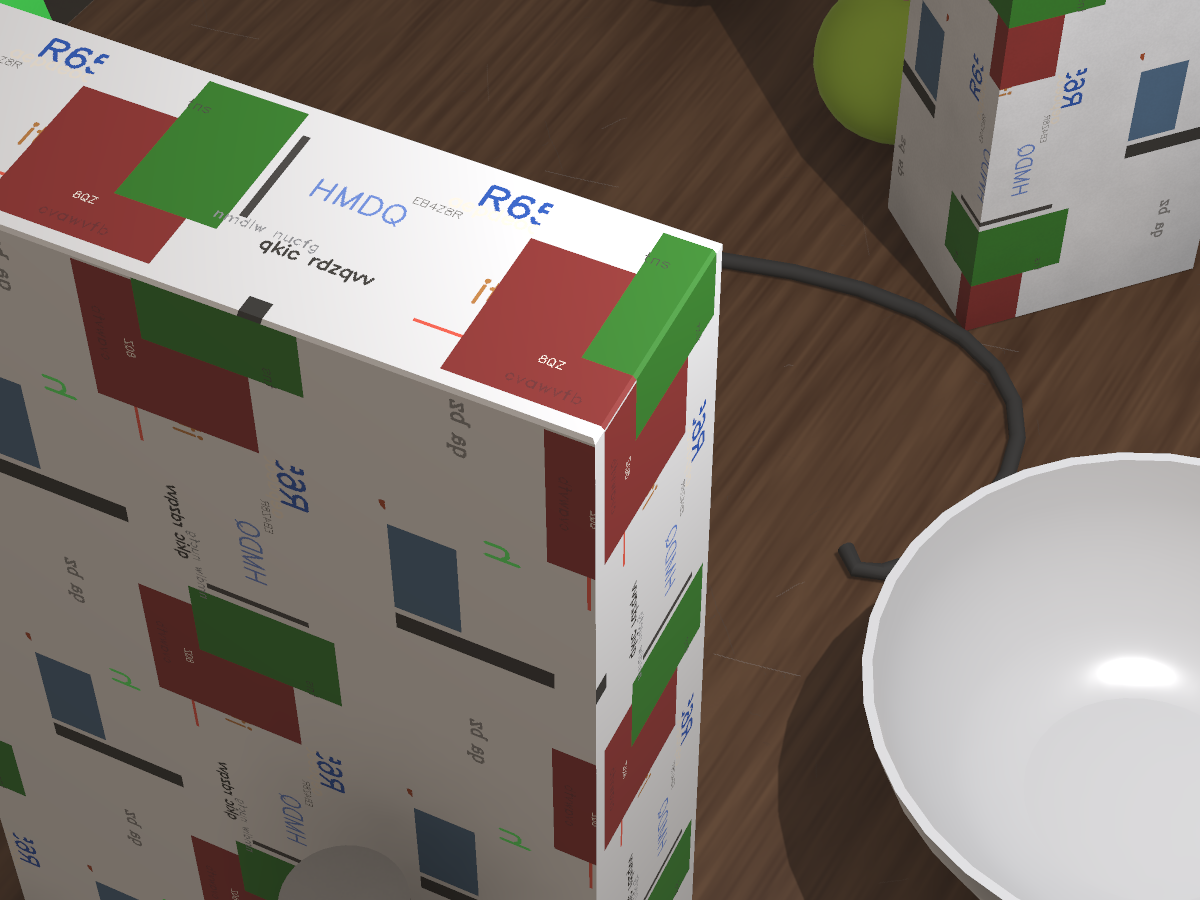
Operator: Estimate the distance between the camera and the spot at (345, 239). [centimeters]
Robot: The distance from the camera to the spot at (345, 239) is 54.1 cm.
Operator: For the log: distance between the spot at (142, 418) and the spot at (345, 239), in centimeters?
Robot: The vector from the spot at (142, 418) to the spot at (345, 239) has a length of 6.4 cm.
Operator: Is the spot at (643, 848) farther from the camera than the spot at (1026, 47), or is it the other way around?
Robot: Of the spot at (643, 848) and the spot at (1026, 47), the more remote from the camera is the spot at (1026, 47).
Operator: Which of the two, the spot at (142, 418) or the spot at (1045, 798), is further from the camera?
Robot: Of the spot at (142, 418) and the spot at (1045, 798), the more remote from the camera is the spot at (1045, 798).
